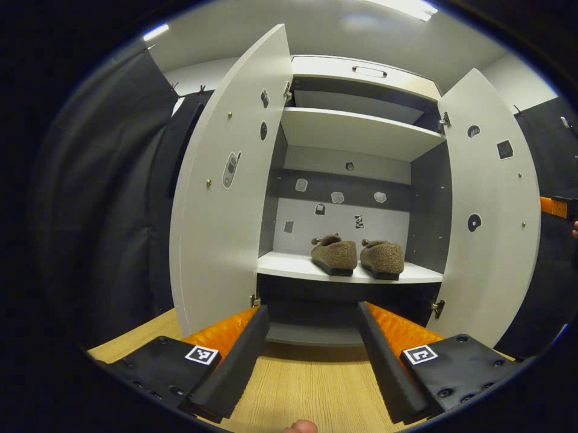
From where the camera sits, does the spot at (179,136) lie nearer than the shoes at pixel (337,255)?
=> Nope.
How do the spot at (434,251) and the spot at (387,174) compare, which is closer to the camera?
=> spot at (434,251)
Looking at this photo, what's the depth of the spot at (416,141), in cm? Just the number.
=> 53.0
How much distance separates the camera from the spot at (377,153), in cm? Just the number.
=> 72.2
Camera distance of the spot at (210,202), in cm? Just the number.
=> 23.9
